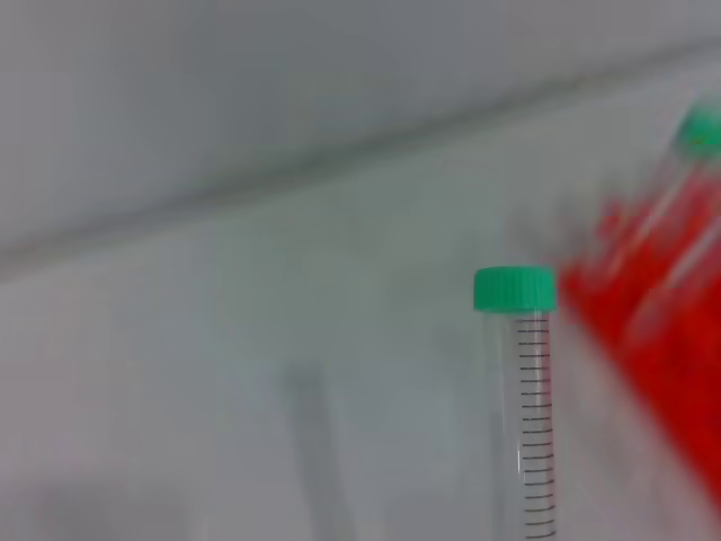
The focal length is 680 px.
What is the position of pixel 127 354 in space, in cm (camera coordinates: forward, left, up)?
(29.2, 9.5, -3.4)

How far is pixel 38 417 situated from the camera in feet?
0.890

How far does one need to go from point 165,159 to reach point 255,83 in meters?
0.055

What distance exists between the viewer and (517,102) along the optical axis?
43.3 cm

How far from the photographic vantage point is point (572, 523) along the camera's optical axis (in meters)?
0.287

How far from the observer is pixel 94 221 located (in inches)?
12.83

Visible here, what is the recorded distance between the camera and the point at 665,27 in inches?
17.36

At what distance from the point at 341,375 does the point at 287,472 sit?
0.161 feet

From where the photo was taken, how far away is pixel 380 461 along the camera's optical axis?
28.4cm

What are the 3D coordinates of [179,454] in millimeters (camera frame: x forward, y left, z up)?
(271, 68, -71)

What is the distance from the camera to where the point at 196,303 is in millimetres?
311

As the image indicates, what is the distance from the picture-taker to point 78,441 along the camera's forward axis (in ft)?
0.881

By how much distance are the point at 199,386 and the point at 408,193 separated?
6.08 inches

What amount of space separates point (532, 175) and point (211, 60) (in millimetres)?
197

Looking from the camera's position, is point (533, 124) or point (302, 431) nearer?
point (302, 431)

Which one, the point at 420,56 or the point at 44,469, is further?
the point at 420,56

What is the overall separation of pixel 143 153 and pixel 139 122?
18 mm

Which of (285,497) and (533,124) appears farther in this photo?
(533,124)

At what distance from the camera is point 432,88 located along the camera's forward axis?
38.3 centimetres

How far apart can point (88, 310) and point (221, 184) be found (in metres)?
0.093

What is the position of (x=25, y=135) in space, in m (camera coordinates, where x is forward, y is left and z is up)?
(0.277, 0.131, 0.055)
